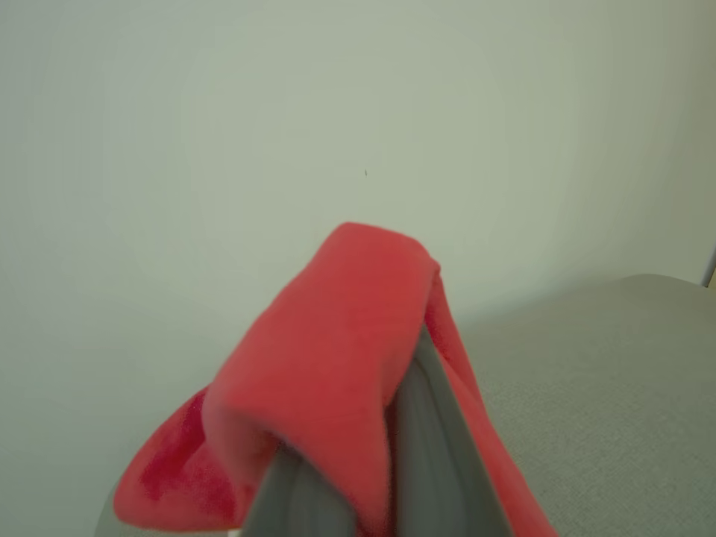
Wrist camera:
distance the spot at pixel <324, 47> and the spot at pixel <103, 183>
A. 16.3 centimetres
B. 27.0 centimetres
B. 27.0 centimetres
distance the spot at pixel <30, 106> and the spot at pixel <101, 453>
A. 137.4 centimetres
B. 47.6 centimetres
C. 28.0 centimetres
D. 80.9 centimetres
B. 47.6 centimetres
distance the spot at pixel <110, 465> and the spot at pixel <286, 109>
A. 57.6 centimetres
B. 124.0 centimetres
A. 57.6 centimetres
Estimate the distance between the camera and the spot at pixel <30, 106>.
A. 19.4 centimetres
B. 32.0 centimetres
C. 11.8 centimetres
B. 32.0 centimetres
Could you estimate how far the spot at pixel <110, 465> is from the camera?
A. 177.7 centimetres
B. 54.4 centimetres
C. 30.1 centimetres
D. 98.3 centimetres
B. 54.4 centimetres
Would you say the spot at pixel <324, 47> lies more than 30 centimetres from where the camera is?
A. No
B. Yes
B. Yes
